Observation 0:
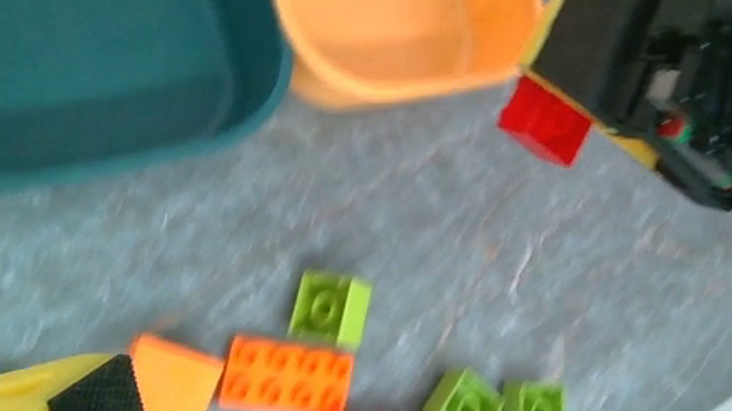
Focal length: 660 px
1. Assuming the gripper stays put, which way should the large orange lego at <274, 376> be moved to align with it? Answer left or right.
Right
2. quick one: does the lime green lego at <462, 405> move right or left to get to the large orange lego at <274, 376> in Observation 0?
Left
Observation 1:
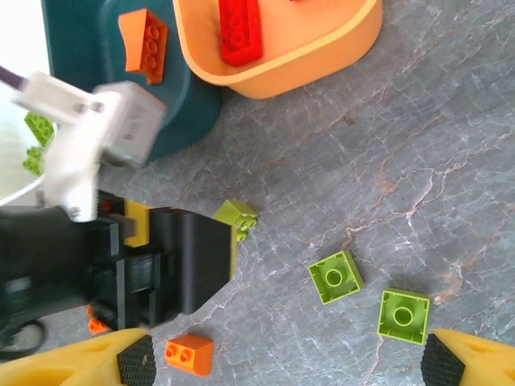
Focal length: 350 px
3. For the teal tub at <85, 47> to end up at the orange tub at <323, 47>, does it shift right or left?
Right
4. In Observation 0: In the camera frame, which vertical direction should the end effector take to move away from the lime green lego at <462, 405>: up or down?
Up
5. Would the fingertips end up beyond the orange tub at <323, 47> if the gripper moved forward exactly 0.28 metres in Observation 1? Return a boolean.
True
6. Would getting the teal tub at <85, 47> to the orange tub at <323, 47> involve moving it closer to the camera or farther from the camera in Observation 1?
Closer
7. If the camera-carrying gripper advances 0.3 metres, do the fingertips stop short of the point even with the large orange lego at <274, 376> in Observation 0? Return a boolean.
False
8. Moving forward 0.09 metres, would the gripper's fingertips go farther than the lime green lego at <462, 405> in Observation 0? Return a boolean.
False
